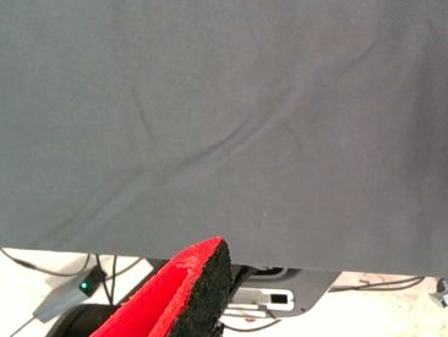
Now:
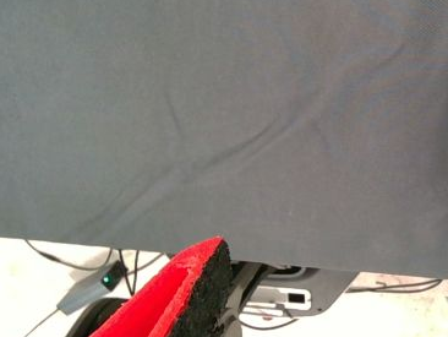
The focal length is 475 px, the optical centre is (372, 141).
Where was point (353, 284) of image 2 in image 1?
[335, 284]
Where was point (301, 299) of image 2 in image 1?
[284, 300]
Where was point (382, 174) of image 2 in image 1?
[356, 173]
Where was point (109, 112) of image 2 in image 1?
[76, 115]
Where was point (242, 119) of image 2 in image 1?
[214, 120]
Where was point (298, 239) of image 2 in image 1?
[273, 240]
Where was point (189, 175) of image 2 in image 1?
[160, 178]
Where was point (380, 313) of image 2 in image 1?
[364, 311]
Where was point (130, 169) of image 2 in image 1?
[100, 173]
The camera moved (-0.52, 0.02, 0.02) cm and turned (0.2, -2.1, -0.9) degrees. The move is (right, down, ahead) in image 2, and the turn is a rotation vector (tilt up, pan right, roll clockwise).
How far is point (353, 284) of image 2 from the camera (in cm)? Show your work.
In image 1: (335, 284)
Lens distortion: small
Without the rotation = (335, 284) rotated by (-0.2, 2.1, 0.9) degrees = (350, 285)
Parallax in x = 350 - 353 = -3 px, too small to triangulate
Depth ≈ 156.7 cm
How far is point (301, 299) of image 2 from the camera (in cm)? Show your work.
In image 1: (284, 300)
Lens distortion: small
Without the rotation = (284, 300) rotated by (-0.2, 2.1, 0.9) degrees = (299, 300)
Parallax in x = 299 - 301 = -2 px, too small to triangulate
Depth ≈ 110.1 cm
